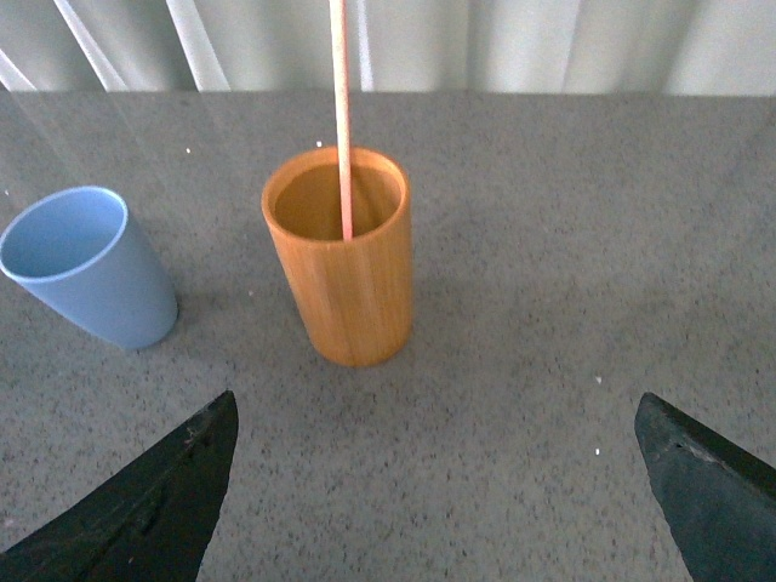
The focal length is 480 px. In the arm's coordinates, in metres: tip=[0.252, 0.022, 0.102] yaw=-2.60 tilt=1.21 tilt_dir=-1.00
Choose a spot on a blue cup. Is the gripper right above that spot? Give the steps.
Blue cup: pixel (76, 249)
Going straight down, the gripper lands at: (433, 580)
Gap right in the image: about -0.236 m
Gap up in the image: about 0.188 m
Image right, in the arm's axes = (cos(yaw), sin(yaw)) = (cos(-2.60), sin(-2.60)) = (-0.857, -0.516)
Image up, in the arm's axes = (-sin(yaw), cos(yaw)) = (0.516, -0.857)
Move = gap right * image right + gap up * image up = -0.236 * (-0.857, -0.516) + 0.188 * (0.516, -0.857) = (0.299, -0.039) m
Goal = tip + move = (0.252, 0.022) + (0.299, -0.039) = (0.551, -0.017) m
Length of the move = sqrt(0.299^2 + (-0.039)^2) = 0.302 m
Lined up (within 0.02 m)? 0.302 >= 0.02, so no
